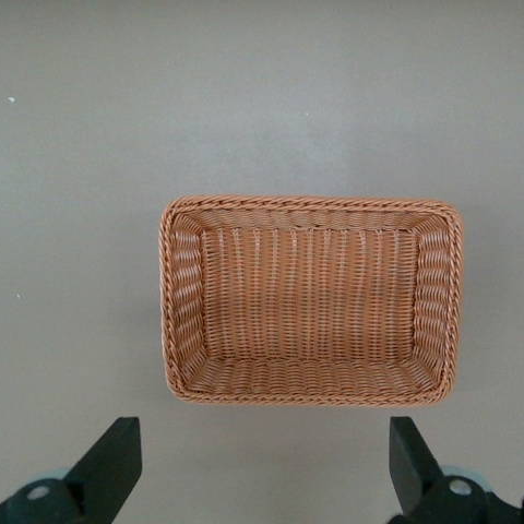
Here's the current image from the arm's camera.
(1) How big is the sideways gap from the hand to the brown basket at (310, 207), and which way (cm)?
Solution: 3.0 to the right
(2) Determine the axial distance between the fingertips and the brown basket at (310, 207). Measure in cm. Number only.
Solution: 31.7
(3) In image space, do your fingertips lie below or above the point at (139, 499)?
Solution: above
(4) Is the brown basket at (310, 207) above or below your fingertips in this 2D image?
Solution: above
